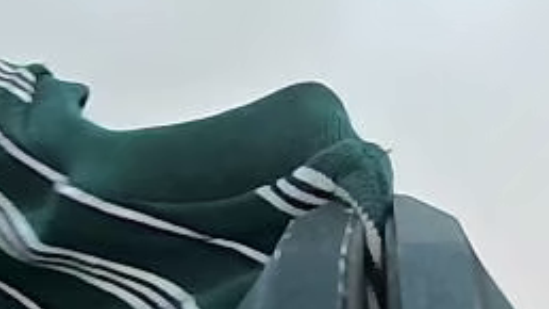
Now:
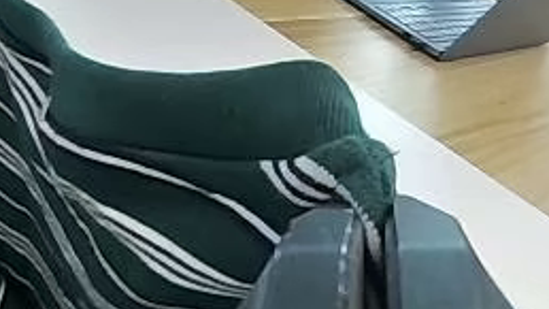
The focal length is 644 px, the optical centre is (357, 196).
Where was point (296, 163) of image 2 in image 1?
on the gripper
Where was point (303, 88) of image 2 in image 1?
moved
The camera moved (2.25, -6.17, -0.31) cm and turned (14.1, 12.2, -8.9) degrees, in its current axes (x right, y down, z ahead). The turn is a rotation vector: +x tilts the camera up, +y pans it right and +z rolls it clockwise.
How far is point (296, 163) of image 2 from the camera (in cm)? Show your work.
In image 1: it moves with the camera, so can't triangulate
Depth by eye: about 10.7 cm
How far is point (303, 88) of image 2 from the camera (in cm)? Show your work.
In image 1: it moved, so can't triangulate
Depth by eye: about 10.9 cm
